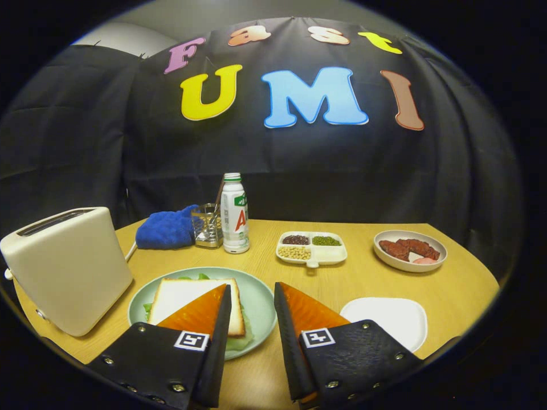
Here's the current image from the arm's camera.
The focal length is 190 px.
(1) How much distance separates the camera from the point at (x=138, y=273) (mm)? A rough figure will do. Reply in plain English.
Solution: About 301 mm from the camera.
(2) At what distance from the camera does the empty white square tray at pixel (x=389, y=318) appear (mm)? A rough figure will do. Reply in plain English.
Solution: 179 mm.
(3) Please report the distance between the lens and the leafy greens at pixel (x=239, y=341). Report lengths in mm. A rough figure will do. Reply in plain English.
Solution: The leafy greens at pixel (x=239, y=341) sits about 144 mm away.
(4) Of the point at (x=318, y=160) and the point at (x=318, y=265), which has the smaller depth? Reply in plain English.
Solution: Closer: the point at (x=318, y=265)
